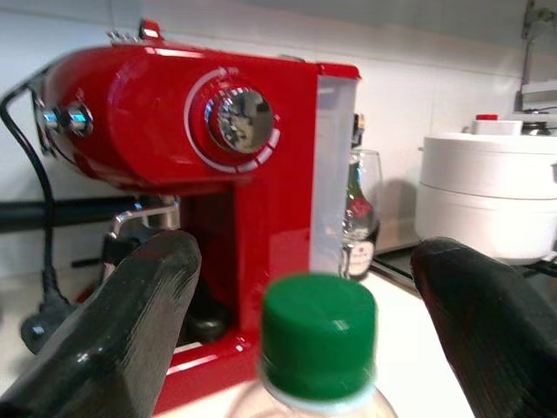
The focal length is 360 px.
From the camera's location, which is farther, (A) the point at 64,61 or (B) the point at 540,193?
(B) the point at 540,193

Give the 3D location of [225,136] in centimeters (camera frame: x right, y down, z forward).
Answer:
(-3.6, -4.6, 22.7)

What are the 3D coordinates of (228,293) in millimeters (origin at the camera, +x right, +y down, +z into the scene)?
(-47, 75, 310)

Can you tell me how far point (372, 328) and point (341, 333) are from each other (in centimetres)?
1.2

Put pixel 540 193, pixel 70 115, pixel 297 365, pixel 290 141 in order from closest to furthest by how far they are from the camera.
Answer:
pixel 297 365, pixel 70 115, pixel 290 141, pixel 540 193

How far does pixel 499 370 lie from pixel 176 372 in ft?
0.844

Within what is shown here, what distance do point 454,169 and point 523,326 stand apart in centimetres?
45.7

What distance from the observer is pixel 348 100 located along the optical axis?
0.297 metres

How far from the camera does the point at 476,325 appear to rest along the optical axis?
71 mm

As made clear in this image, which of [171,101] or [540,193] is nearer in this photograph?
[171,101]

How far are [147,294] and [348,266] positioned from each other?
420mm

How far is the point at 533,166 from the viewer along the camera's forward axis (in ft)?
1.412

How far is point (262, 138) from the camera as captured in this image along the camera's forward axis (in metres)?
0.244

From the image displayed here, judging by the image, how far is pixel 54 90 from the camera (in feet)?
0.717

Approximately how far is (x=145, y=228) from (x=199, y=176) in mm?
96

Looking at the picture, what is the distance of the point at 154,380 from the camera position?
71mm

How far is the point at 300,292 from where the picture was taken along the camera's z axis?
0.091 m

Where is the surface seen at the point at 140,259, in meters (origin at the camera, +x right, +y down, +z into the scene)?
(-0.030, 0.011, 0.075)

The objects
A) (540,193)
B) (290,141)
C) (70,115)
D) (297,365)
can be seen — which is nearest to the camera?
(297,365)

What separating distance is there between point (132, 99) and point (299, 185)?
0.135 meters

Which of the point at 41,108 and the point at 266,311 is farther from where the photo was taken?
the point at 41,108

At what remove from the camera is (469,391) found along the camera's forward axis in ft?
0.245

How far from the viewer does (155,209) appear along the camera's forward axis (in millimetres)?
297
